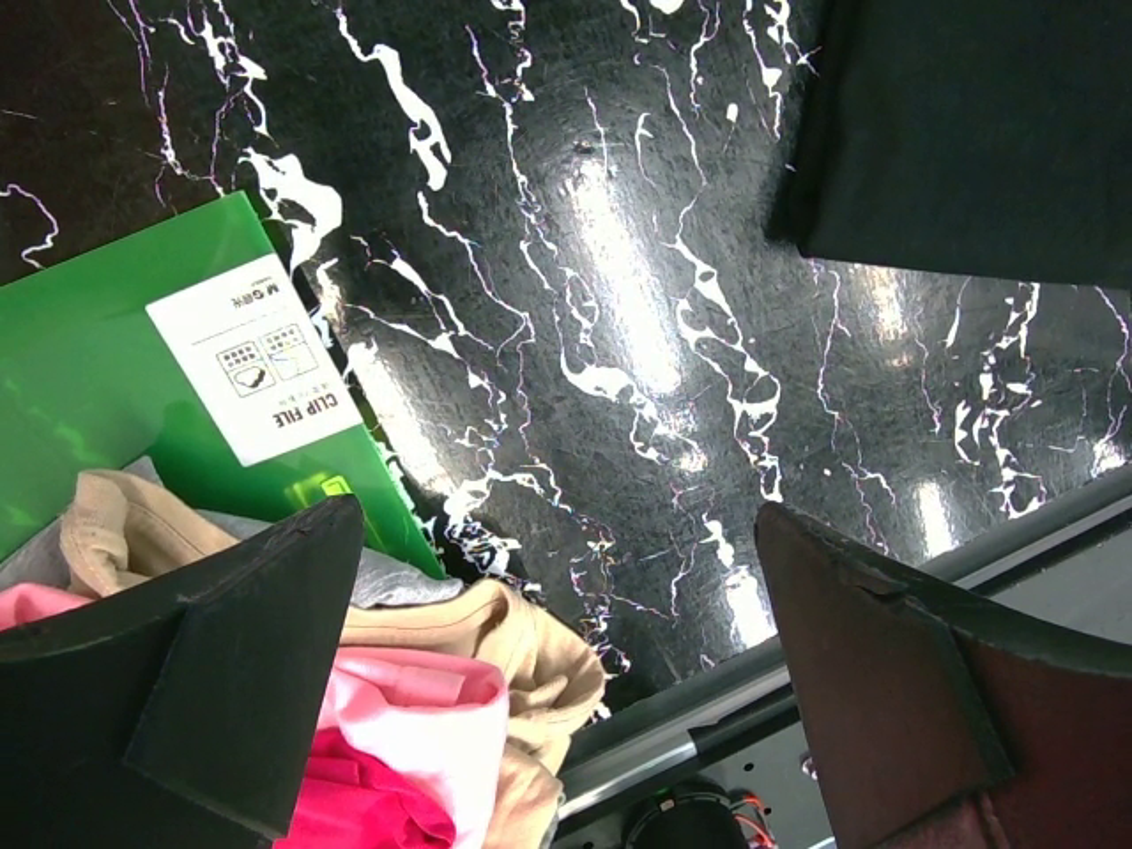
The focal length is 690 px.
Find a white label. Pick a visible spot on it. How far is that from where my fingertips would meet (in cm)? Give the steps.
Where the fingertips would meet: at (559, 520), depth ≈ 14.9 cm
White label: at (241, 336), depth ≈ 25.7 cm
Forward = object depth − fingertip depth = 25.7 − 14.9 = 10.8 cm
Right of the fingertips ≈ -12.1 cm
Down from the fingertips ≈ -5.5 cm
Distance = √(forward² + right² + down²) = √(10.8² + (-12.1)² + (-5.5)²) = 17.1 cm
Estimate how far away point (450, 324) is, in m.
0.283
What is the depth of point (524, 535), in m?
0.321
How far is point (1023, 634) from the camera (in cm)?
7.9
